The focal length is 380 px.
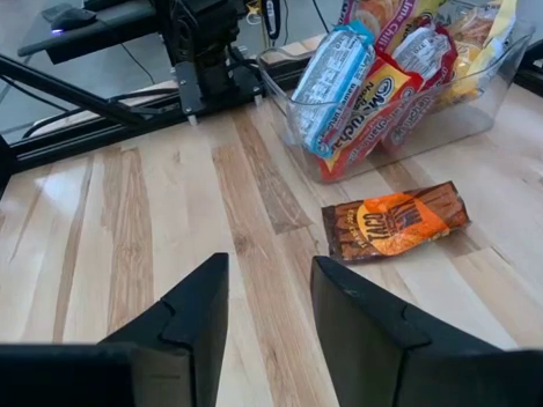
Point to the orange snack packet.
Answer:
(396,220)

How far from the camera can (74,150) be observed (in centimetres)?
57.2

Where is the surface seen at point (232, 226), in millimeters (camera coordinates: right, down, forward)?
(-44, 25, 407)

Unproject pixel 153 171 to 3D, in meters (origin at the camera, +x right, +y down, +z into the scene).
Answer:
(-0.164, -0.044, 0.508)

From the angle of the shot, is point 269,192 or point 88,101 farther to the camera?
point 88,101

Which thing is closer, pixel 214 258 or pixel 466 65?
pixel 214 258

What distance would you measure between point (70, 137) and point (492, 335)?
617 mm

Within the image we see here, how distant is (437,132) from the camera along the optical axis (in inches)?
17.03

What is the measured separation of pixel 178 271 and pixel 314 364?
0.528 feet

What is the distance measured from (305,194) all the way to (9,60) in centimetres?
43.5

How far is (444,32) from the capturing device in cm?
39.7

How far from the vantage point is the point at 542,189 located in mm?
379

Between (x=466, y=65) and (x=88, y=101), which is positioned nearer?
(x=466, y=65)

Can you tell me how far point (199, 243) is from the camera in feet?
1.299

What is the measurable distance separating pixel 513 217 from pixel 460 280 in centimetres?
8.9

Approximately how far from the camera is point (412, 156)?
444 millimetres

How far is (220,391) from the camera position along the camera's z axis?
0.922 feet

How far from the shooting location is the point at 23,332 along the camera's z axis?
0.344 m
